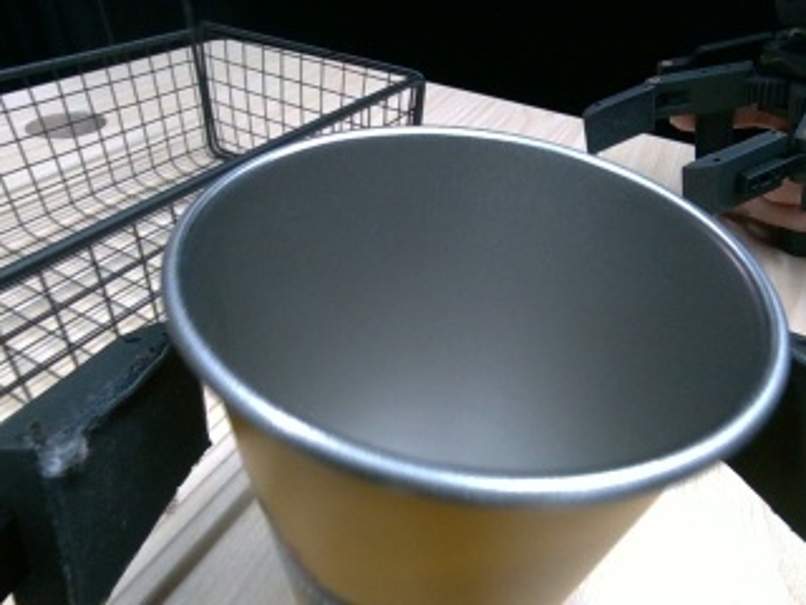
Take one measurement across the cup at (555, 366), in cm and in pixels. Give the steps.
Physical size ≈ 6.0 cm
Opposite edges: (192, 366), (787, 366)
Apparent size = 787 - 192 = 595 px
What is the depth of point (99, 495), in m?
0.062
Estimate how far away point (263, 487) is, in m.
0.071
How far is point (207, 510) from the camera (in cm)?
16.4
